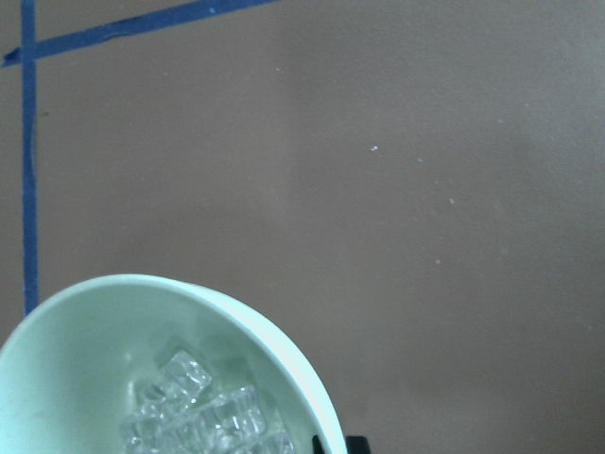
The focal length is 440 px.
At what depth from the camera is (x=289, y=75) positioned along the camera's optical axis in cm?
20.5

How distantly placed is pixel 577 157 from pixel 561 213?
0.023 meters

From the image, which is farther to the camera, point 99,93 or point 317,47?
point 99,93

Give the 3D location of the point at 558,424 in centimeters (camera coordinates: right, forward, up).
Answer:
(9.9, 16.9, -7.7)

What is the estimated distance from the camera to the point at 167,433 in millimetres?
184

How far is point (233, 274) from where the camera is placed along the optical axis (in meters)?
0.206

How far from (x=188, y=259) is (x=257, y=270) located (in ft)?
0.118

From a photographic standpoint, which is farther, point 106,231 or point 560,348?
point 106,231

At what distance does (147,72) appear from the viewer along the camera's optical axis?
0.739ft

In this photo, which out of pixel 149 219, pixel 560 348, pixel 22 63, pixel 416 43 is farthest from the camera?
pixel 22 63

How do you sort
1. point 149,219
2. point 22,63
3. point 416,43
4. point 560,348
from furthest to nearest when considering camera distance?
point 22,63, point 149,219, point 416,43, point 560,348

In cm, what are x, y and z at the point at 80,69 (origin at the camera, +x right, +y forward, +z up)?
(-12.1, 23.6, 8.5)

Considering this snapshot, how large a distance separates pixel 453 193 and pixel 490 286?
0.134 ft

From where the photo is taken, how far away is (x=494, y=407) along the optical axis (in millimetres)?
175

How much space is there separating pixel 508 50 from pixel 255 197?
125mm

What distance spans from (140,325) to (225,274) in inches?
1.75

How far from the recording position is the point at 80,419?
7.23 inches

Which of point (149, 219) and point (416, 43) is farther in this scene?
point (149, 219)

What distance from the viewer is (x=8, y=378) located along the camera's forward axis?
17.0 cm

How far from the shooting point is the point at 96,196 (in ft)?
0.751

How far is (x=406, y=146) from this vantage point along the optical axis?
190 millimetres

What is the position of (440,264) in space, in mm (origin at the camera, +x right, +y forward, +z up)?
(57, 184, -16)

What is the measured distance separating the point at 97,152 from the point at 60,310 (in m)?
0.094
